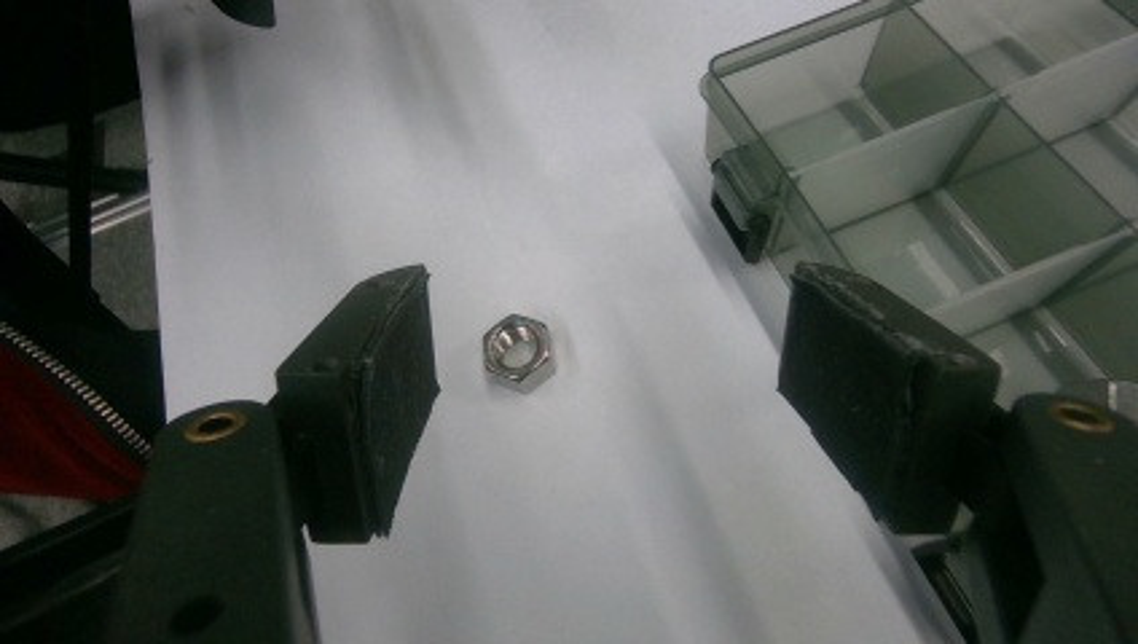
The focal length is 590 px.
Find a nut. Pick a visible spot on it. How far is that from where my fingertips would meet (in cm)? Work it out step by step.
Where the fingertips would meet: pixel (614, 355), depth ≈ 11.2 cm
Nut: pixel (516, 342), depth ≈ 18.7 cm
Ahead = object depth − fingertip depth = 18.7 − 11.2 = 7.5 cm
Right of the fingertips ≈ -2.5 cm
Down from the fingertips ≈ 0.0 cm
Straight-line distance = √(ahead² + right² + down²) = √(7.5² + (-2.5)² + 0.0²) = 7.9 cm
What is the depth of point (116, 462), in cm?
20.2
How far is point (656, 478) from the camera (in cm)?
16.8
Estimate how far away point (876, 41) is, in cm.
19.1
